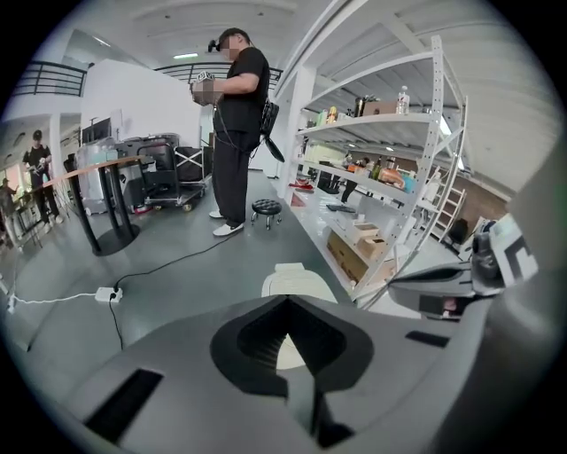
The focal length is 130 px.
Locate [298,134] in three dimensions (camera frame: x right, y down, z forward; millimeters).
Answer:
(161, -1352, 1696)

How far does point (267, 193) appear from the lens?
2.507 m

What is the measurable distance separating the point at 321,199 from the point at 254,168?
4.087 m

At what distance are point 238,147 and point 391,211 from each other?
1211 mm

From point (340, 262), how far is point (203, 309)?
1163 millimetres

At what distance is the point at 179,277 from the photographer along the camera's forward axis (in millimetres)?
707

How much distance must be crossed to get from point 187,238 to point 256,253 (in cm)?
65.3

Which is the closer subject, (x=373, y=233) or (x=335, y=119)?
(x=373, y=233)

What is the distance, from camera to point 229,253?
1007mm

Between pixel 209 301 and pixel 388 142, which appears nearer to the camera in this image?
pixel 209 301

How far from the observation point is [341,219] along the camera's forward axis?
1027mm

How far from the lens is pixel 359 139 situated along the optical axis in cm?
123.3

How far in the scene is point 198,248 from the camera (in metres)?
0.972

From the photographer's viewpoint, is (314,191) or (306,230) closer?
(306,230)

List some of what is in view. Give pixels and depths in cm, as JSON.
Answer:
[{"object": "bin", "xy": [297, 282], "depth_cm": 42.0}, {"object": "stool", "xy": [265, 208], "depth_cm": 132.5}, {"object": "person", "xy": [233, 116], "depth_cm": 71.4}]

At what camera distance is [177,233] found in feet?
3.481

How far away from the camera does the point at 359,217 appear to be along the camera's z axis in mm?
891

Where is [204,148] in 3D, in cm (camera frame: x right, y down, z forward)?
(-130.3, -125.3, 172.8)
